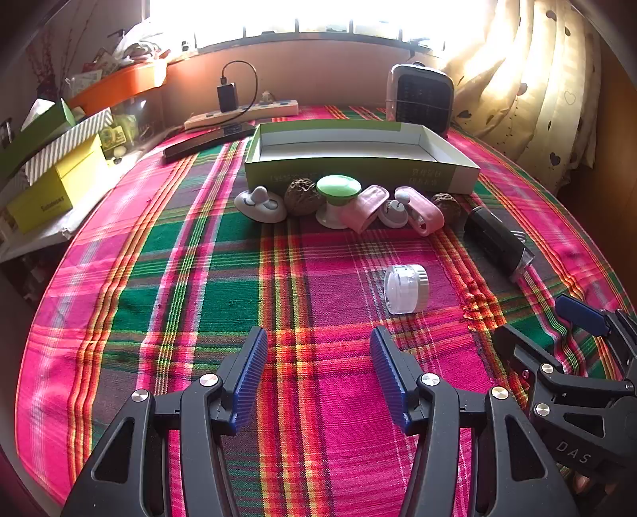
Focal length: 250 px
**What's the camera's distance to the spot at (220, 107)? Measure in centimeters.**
41.8 cm

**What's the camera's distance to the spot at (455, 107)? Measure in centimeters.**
48.1 cm

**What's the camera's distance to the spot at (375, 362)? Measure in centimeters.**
10.9 cm

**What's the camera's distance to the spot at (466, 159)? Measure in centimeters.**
22.2 cm

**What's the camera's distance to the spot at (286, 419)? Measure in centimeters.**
9.7 cm

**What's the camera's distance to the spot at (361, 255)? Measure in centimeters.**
16.7 cm

